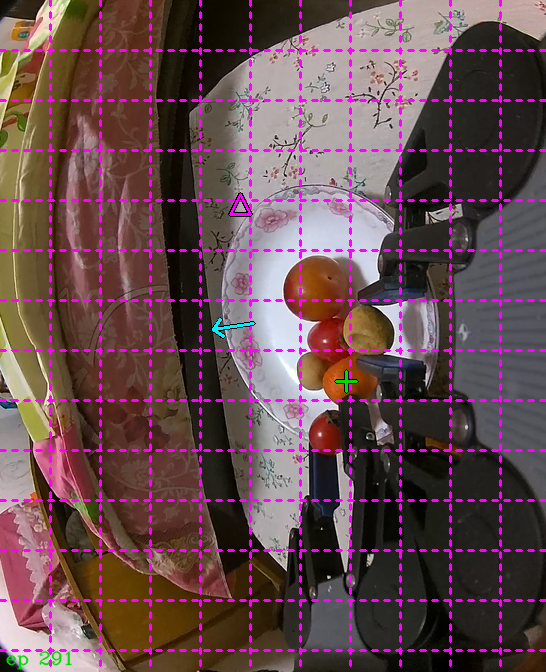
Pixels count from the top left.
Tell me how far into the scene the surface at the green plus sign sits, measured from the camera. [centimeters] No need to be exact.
19 cm
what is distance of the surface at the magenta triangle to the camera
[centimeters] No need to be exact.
28 cm
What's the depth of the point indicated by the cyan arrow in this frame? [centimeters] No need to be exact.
33 cm
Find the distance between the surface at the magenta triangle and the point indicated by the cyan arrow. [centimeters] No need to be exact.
13 cm
